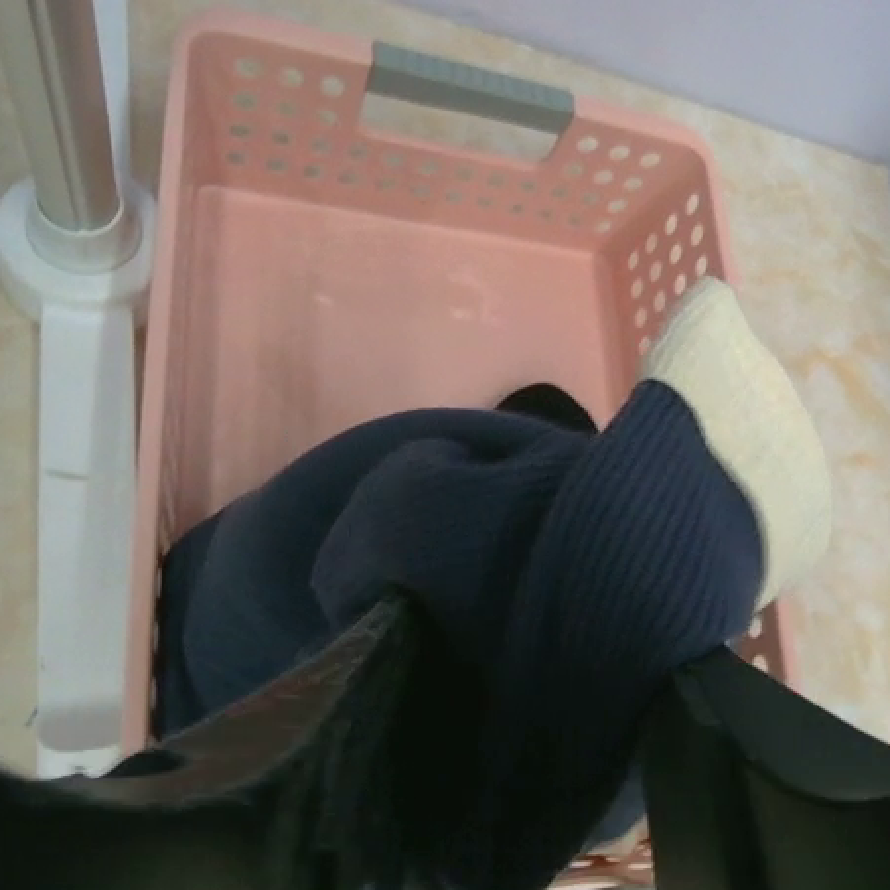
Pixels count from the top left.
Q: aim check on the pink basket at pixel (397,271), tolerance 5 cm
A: Nope
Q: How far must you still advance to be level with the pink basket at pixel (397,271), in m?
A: About 0.230 m
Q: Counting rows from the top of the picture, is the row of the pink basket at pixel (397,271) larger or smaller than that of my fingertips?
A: Smaller
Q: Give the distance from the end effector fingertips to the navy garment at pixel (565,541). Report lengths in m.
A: About 0.041 m
